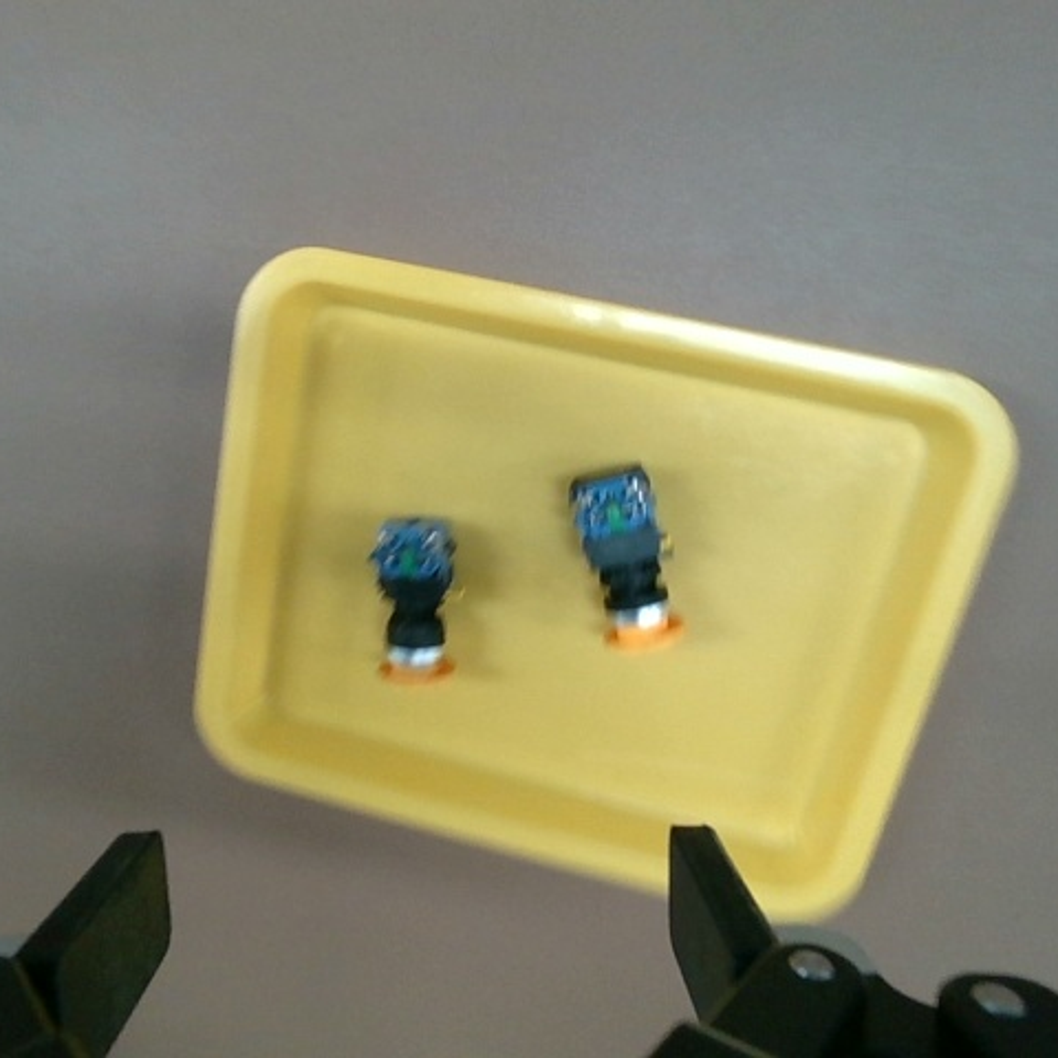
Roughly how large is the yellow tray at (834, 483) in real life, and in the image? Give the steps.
Actual size ≈ 33.9 cm
Edge pixels: (216, 510), (941, 660)
Size in the image = √((941 - 216)² + (660 - 510)²) = 740 px
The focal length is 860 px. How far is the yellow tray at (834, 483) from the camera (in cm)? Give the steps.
Distance = focal length · actual size / size in the image = 860 · 33.9 / 740 = 39.4 cm
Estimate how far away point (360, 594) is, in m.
0.435
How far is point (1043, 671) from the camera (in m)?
0.382
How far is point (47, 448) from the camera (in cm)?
44.3
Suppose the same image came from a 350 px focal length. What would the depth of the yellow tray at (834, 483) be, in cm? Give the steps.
Distance = focal length · actual size / size in the image = 350 · 33.9 / 740 = 16.0 cm
